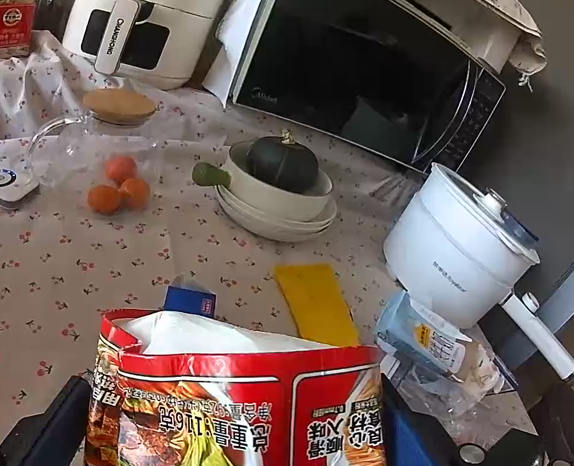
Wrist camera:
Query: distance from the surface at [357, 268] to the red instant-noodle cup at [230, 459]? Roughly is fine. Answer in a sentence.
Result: Between the surface at [357, 268] and the red instant-noodle cup at [230, 459], the distance is 19 inches.
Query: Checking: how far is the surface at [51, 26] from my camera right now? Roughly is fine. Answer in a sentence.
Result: The picture puts the surface at [51, 26] at a depth of 19 inches.
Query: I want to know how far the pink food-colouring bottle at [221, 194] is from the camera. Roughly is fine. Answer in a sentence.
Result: I don't see any pink food-colouring bottle in this image.
